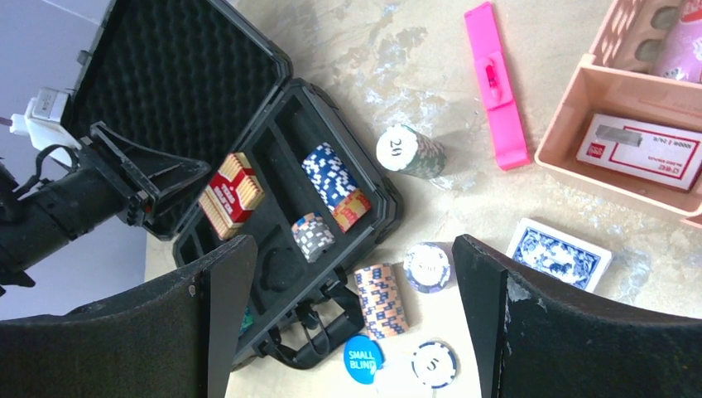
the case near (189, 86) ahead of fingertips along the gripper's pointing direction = 32.4 cm
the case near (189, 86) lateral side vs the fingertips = Left
